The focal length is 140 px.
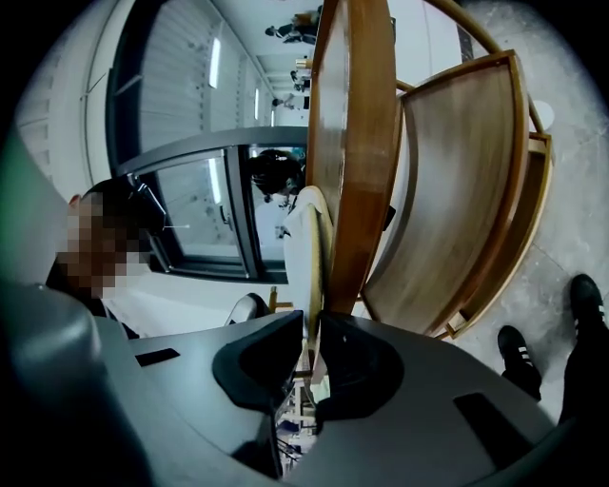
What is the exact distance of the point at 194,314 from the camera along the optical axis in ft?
2.680

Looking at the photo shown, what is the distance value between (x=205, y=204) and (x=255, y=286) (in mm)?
667

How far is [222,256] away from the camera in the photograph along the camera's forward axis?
108.0cm

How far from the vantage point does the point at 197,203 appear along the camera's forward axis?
2.643 ft

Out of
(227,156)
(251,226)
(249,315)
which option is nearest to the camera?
(249,315)

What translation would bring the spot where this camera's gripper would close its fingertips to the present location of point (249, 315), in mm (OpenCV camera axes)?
(-60, 30, 36)

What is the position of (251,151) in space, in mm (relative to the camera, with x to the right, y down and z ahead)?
(-310, -471, 655)

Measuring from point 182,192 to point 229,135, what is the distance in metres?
0.587

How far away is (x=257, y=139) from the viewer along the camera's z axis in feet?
1.751

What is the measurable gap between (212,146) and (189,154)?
162 mm

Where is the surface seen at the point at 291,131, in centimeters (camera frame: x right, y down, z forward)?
(-8.0, -46.9, 52.7)

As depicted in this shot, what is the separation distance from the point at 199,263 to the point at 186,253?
0.677 feet

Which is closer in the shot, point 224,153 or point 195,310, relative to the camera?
point 224,153

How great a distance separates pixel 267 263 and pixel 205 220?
0.581 meters

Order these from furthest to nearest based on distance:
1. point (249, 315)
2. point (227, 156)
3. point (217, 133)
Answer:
point (227, 156)
point (217, 133)
point (249, 315)

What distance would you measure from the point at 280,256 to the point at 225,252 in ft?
1.503

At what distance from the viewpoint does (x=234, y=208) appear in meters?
0.728

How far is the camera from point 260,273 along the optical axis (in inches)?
40.96

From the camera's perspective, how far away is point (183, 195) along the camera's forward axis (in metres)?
0.768

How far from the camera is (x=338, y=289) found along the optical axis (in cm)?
10.4

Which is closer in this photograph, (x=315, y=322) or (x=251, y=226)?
(x=315, y=322)

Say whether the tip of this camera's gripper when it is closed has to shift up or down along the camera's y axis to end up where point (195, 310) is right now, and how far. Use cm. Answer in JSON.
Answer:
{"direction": "down", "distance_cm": 43.7}

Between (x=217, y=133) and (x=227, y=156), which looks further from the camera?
(x=227, y=156)

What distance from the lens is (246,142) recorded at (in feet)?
1.756

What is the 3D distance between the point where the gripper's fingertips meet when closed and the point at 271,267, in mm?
1057

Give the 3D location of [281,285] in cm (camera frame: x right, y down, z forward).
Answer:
(-20.9, 32.3, 98.9)
